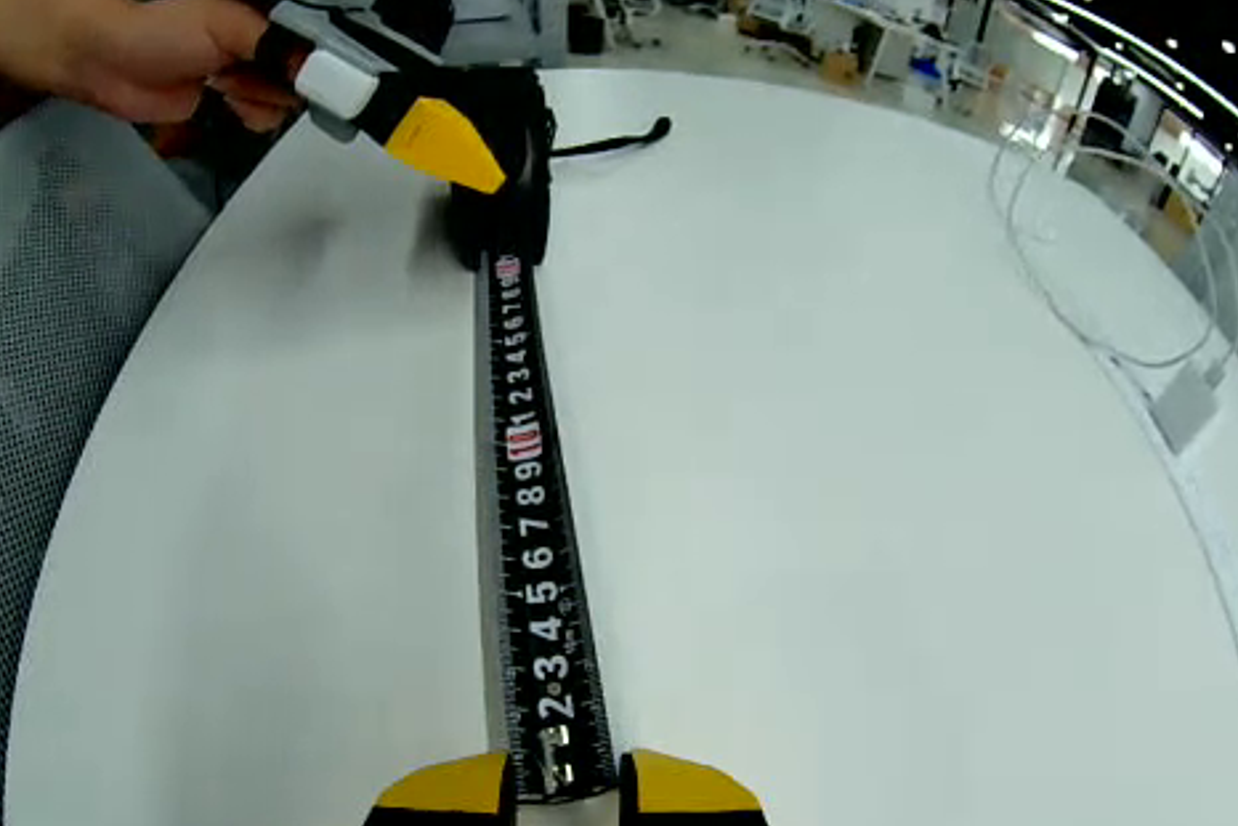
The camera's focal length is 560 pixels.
Depth of the tape measure located at <548, 662> from the viewer?
=> Looks like 0.122 metres.
The tape measure located at <548, 662> less wide than 0.01 metres? Yes or no?
=> no
